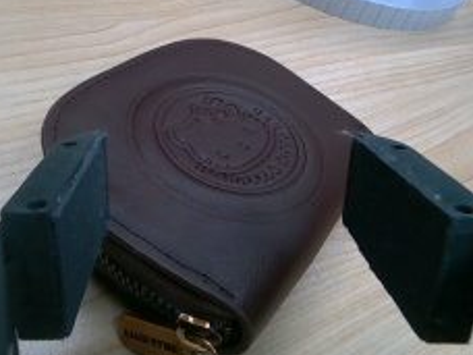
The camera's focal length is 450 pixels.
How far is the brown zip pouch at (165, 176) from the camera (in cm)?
12.8
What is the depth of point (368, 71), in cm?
23.9
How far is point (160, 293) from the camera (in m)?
0.107
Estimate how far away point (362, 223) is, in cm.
9.6
